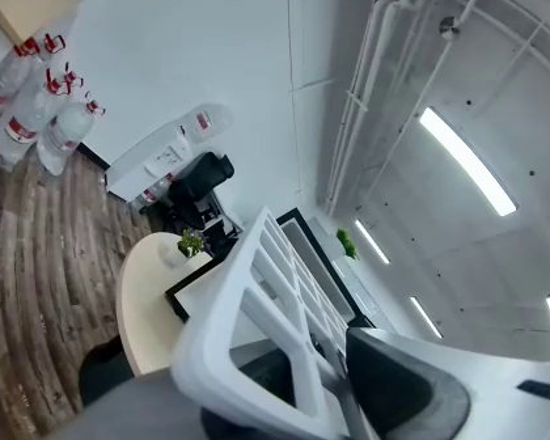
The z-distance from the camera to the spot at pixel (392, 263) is 456cm.
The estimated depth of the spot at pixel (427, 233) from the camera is 310cm.
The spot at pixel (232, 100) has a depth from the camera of 197cm.
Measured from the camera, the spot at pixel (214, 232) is 298cm away.
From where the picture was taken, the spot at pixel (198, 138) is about 193cm away.
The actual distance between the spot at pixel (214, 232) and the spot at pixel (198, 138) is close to 144cm.
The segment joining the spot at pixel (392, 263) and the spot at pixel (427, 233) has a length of 174cm.
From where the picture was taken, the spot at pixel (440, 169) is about 225cm away.
